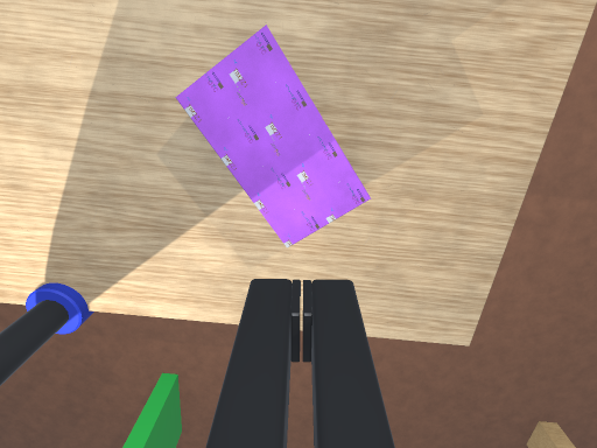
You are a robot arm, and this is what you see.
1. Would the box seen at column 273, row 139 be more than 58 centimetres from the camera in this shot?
No
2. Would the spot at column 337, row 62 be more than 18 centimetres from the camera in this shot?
Yes
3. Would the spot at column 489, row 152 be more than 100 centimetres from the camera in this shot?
No
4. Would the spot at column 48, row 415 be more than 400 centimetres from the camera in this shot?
No
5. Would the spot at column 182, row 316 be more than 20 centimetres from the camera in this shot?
Yes
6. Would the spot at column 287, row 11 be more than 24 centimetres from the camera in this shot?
Yes
